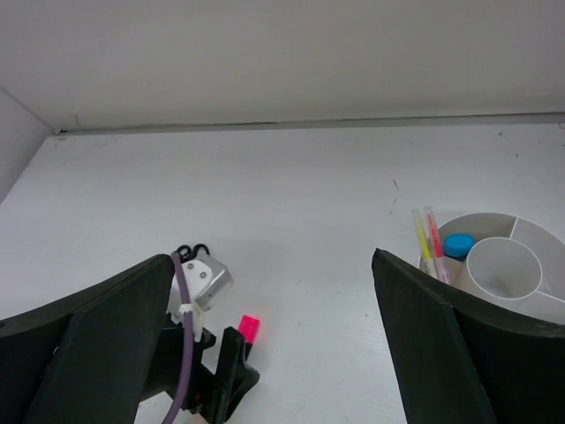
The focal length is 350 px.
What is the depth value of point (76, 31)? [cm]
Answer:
about 58.7 centimeters
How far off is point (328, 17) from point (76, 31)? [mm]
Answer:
about 432 millimeters
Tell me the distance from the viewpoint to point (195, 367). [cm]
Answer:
about 34.1 centimeters
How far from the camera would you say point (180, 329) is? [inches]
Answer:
about 13.3 inches
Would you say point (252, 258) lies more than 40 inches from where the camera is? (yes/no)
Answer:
no
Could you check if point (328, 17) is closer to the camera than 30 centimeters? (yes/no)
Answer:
no
